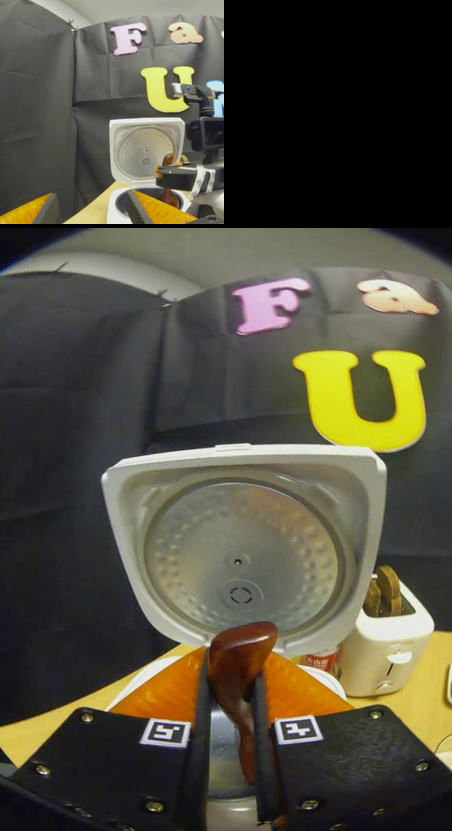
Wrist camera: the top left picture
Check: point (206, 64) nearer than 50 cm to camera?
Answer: no
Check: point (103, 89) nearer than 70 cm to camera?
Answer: no
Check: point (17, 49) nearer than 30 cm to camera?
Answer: no
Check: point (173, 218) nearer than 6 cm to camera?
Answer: no
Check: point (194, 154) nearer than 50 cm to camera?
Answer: no
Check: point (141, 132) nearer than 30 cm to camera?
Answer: no
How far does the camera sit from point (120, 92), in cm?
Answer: about 108.6 cm
